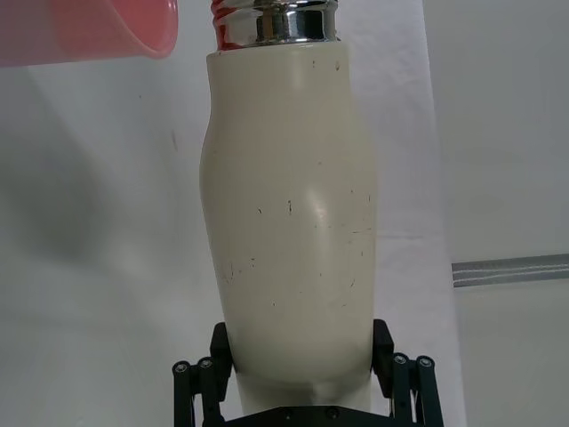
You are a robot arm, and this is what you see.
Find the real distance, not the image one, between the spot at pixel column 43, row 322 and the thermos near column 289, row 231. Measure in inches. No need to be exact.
~5 inches
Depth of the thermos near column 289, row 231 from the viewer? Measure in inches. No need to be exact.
~5 inches
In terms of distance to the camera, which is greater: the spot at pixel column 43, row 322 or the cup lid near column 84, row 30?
the spot at pixel column 43, row 322
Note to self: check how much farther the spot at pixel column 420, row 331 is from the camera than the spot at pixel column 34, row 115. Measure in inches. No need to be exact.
~14 inches
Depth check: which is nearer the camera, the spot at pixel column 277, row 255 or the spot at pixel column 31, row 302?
the spot at pixel column 277, row 255
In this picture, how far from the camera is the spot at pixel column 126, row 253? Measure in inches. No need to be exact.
~9 inches
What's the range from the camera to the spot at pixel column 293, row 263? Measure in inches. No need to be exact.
~5 inches
